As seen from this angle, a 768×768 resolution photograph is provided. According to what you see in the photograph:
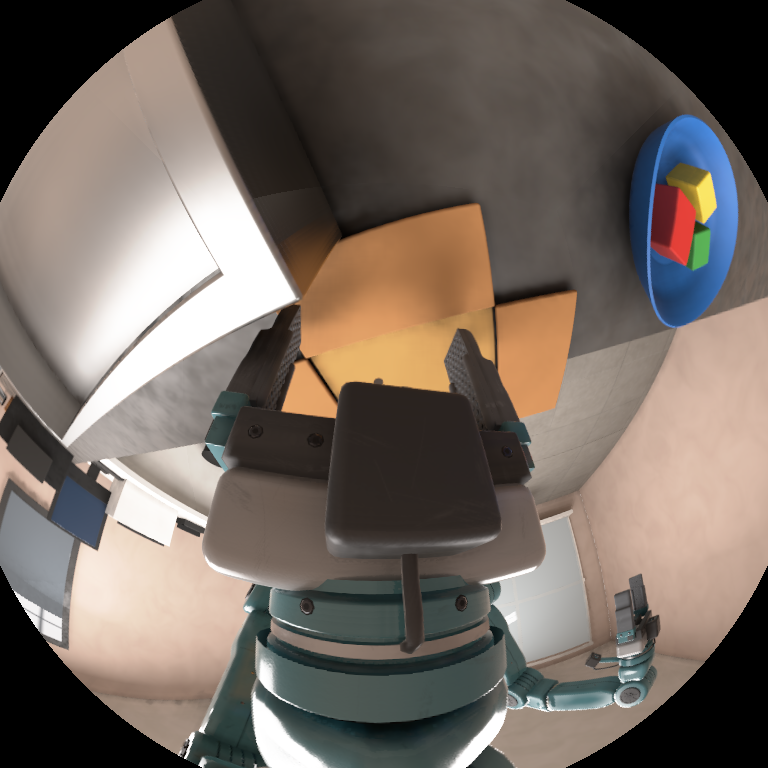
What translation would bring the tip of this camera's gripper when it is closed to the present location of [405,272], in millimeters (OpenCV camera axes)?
(16, -34, -16)

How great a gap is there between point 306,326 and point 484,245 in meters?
0.124

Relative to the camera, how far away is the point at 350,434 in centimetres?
4.6

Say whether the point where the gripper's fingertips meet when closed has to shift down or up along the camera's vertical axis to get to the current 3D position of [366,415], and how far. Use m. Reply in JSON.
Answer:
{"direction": "down", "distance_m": 0.037}

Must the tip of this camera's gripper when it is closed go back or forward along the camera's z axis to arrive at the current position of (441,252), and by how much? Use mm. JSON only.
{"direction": "back", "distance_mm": 25}

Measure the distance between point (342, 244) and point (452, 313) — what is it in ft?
0.267

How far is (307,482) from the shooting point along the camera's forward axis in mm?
59

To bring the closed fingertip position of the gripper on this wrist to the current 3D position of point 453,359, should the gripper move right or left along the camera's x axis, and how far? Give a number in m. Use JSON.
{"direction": "right", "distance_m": 0.047}

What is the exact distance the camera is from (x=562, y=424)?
1.828 meters

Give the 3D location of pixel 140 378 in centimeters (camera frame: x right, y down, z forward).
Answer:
(-12.0, -0.3, 8.6)

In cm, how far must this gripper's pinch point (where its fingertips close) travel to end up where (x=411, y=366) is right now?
5.3

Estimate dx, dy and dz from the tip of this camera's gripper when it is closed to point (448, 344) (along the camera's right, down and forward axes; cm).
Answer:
(5.2, 0.2, 2.8)

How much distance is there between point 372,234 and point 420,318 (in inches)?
2.46

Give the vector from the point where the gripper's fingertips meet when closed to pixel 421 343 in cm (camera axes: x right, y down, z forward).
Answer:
(3.1, 0.2, 2.8)

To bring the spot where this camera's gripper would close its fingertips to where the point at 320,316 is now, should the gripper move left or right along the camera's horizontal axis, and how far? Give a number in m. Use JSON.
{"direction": "left", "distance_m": 0.037}

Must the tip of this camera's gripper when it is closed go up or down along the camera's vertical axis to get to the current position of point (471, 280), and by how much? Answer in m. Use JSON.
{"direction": "up", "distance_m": 0.032}

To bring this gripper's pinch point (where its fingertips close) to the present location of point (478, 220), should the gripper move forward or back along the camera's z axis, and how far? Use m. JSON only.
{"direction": "back", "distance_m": 0.040}

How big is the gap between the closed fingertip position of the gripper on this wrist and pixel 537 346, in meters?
0.127

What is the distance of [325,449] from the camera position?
67mm

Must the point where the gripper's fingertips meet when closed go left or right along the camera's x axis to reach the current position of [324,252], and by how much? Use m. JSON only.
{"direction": "left", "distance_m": 0.020}
